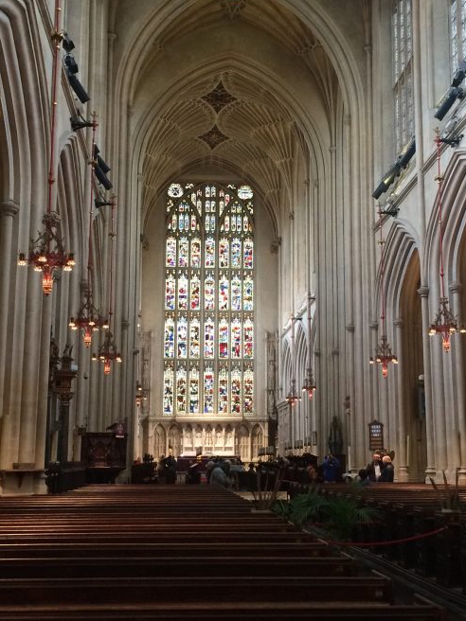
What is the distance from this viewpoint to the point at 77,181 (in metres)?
19.1

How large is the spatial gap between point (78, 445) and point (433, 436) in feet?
25.8

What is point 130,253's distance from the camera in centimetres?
3036

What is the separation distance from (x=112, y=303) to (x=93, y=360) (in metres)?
4.35

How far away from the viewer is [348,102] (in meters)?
26.8

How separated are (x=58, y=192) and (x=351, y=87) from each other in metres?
11.7

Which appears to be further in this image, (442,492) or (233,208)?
(233,208)

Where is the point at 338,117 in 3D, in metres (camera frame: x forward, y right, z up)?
(30.45, 3.68, 6.71)

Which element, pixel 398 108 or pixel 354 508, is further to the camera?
pixel 398 108

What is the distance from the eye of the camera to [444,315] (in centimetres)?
1704

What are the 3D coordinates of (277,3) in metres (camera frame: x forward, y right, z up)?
(29.13, 1.50, 10.22)

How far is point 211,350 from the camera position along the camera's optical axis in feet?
151

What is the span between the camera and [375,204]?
25.5 meters

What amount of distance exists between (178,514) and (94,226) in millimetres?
14927

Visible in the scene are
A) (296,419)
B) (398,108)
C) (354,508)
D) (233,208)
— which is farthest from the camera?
(233,208)

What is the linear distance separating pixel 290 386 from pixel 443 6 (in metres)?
23.8

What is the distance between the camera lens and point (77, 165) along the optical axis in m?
18.9

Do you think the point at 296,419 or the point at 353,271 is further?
the point at 296,419

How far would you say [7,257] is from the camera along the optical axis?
13709mm

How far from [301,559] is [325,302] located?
27.1 m

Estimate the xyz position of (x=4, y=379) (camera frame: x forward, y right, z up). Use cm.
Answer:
(1372, -351, -105)

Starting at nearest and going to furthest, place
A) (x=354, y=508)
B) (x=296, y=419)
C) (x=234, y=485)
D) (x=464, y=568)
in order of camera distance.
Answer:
(x=464, y=568), (x=354, y=508), (x=234, y=485), (x=296, y=419)

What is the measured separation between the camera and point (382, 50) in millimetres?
25486
